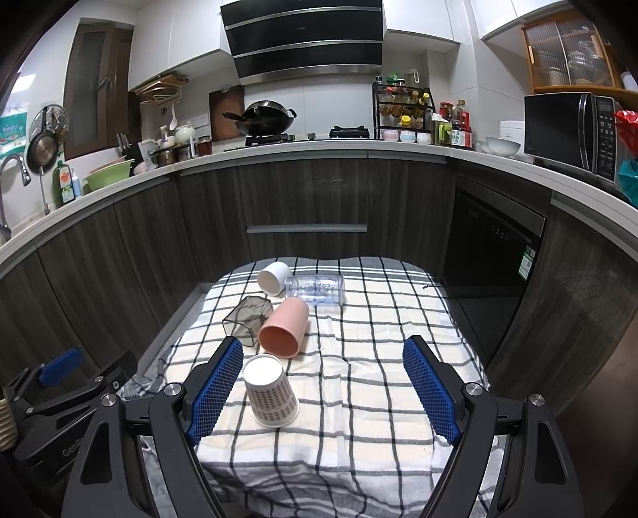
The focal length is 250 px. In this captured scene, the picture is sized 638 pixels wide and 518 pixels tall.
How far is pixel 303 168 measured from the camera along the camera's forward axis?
1000 mm

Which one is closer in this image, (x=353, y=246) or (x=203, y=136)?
(x=353, y=246)

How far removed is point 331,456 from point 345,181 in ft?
3.280

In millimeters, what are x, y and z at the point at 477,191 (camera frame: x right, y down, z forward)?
(560, -301, 727)

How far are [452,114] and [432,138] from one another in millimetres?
188

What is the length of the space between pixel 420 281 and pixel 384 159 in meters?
0.614

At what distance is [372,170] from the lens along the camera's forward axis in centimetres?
97.4

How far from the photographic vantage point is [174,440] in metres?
0.050

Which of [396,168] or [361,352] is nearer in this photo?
[361,352]

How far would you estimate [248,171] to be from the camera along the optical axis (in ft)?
3.355

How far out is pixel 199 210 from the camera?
1143 millimetres

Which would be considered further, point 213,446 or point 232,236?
point 232,236

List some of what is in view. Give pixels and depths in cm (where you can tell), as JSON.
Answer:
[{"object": "pink cup", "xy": [284, 327], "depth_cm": 37.8}, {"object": "clear jar", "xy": [317, 290]}, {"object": "checked cloth", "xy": [379, 359], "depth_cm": 39.5}, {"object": "smoky clear square cup", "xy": [247, 319]}, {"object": "white cup", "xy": [273, 278], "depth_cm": 54.8}]

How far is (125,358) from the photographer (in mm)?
125

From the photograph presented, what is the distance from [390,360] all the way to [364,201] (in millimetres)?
816

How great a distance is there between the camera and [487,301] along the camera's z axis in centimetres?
69.8

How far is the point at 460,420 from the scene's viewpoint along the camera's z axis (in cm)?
6.1

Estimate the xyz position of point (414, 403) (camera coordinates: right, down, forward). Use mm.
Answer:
(136, 192, 311)
